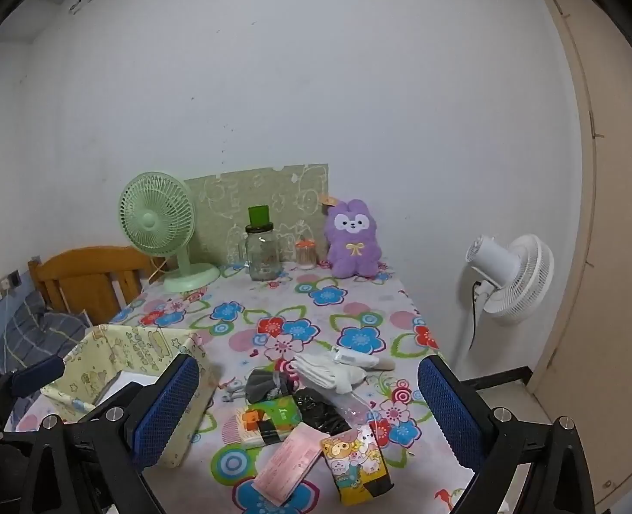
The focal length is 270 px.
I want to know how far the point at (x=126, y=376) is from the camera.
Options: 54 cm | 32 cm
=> 32 cm
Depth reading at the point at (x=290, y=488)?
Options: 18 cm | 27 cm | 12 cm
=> 18 cm
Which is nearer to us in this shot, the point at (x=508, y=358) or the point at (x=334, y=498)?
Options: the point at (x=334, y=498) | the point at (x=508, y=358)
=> the point at (x=334, y=498)
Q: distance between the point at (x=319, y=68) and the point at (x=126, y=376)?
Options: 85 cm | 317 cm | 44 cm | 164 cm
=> 85 cm
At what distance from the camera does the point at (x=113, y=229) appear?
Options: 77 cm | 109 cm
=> 77 cm
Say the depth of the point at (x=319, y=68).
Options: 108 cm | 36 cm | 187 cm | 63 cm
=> 63 cm
